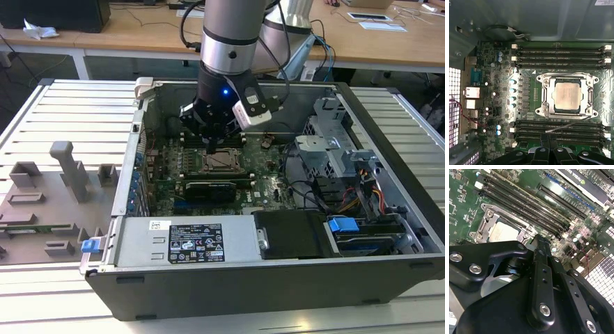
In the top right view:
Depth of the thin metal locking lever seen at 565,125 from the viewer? The distance from the camera to the thin metal locking lever seen at 565,125 is 9.2 inches.
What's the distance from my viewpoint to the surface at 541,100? The distance between the lens and the surface at 541,100 is 9.4 inches.
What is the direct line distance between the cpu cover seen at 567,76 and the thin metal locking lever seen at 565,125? The vector from the cpu cover seen at 567,76 to the thin metal locking lever seen at 565,125 has a length of 3.2 inches.
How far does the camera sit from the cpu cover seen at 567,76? In camera coordinates, the cpu cover seen at 567,76 has a depth of 9.3 inches.
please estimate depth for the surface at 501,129 The surface at 501,129 appears at a camera distance of 9.7 inches.
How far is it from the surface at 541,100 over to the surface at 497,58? The actual distance between the surface at 541,100 and the surface at 497,58 is close to 4.0 inches.
